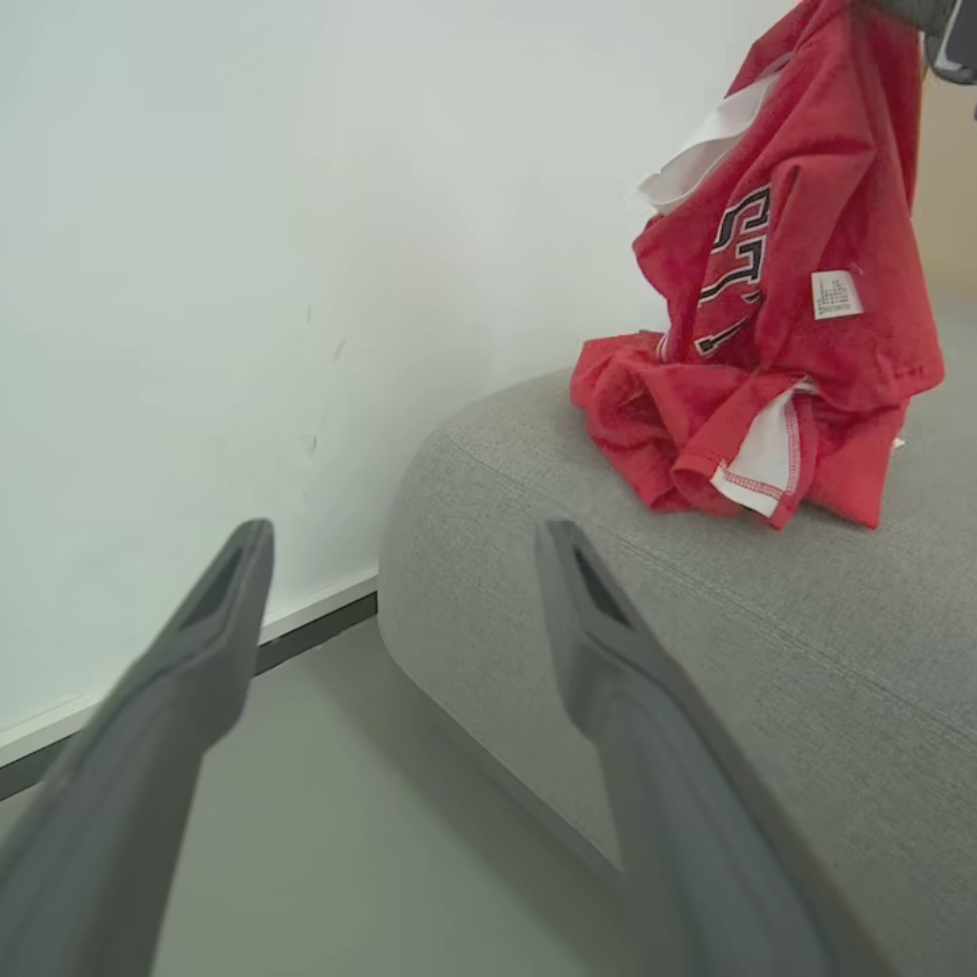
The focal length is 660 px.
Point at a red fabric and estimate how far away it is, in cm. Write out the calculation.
Position in the image: (668, 391)
Edges: (664, 216), (935, 335)
Size in pixels = √((935 - 664)² + (335 - 216)²) = 296 px
Actual size ≈ 16.5 cm
Distance from the camera = focal length × actual size / size in pixels = 660 × 16.5 / 296 = 36.8 cm
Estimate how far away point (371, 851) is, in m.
0.534
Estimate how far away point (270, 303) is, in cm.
50.9
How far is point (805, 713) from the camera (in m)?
0.331
